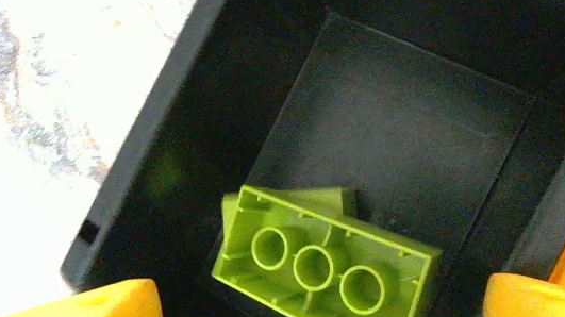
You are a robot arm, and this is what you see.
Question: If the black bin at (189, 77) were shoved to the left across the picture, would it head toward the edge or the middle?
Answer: the edge

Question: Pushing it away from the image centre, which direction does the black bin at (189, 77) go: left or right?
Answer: left

